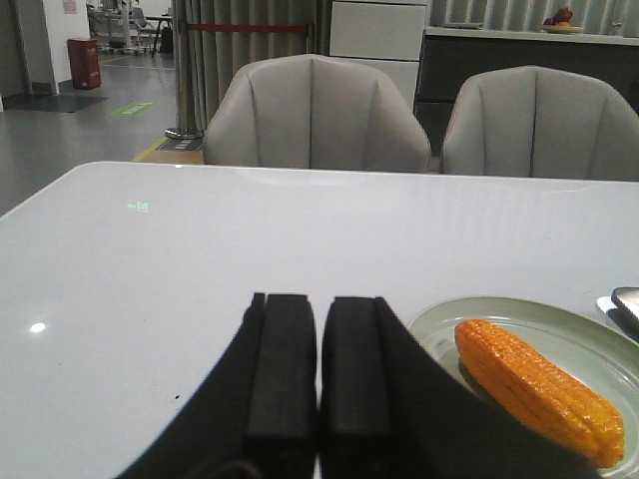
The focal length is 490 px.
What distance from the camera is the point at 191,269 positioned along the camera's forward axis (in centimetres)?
52.4

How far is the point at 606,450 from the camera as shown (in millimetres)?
283

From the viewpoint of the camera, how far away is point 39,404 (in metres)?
0.342

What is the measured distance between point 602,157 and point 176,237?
972 millimetres

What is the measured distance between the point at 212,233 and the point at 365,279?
21.1 cm

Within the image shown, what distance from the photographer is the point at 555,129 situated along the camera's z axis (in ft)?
3.765

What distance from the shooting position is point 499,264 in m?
0.566

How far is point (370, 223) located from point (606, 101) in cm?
78.1

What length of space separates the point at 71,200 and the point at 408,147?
666 millimetres

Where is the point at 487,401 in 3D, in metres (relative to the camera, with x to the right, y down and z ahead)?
(0.119, 0.132, 0.352)

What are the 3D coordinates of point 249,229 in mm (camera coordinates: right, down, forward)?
(-91, 15, 627)

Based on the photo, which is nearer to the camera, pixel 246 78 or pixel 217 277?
pixel 217 277

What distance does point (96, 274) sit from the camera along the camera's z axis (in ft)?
1.663

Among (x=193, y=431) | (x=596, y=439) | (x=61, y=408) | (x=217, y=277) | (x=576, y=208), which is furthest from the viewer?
(x=576, y=208)

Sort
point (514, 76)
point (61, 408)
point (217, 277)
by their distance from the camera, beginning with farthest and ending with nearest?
point (514, 76)
point (217, 277)
point (61, 408)

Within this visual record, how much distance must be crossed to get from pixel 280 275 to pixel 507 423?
0.457 metres

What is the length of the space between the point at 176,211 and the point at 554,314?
47.5cm

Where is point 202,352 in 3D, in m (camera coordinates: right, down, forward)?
(-0.096, 0.110, 0.400)

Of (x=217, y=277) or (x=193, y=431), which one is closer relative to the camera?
(x=193, y=431)

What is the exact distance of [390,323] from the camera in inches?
4.04

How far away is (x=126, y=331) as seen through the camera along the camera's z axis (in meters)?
0.422

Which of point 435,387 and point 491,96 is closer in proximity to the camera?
point 435,387

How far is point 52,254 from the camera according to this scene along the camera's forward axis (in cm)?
54.2
